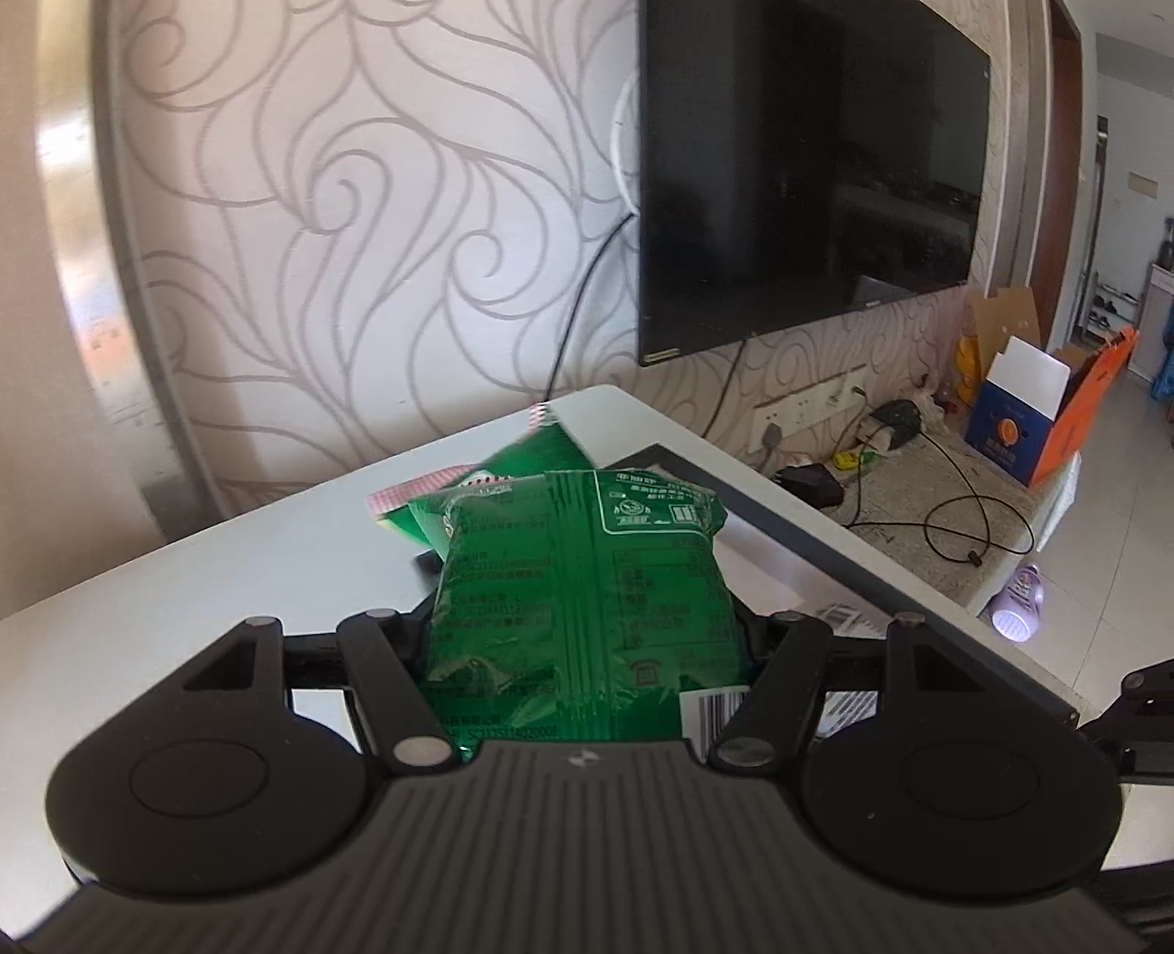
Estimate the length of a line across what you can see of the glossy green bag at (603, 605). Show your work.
Real span ≈ 6.1 cm
Edge pixels: (432, 620), (732, 595)
Span in the image = √((732 − 432)² + (620 − 595)²) = 301 px
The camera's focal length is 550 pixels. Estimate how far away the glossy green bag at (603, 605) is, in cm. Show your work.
Depth = focal length × real span ÷ span in the image = 550 × 6.1 ÷ 301 = 11.1 cm
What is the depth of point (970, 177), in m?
0.799
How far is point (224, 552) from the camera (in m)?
0.324
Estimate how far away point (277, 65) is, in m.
0.307
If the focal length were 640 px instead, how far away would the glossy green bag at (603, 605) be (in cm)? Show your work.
Depth = focal length × real span ÷ span in the image = 640 × 6.1 ÷ 301 = 13.0 cm
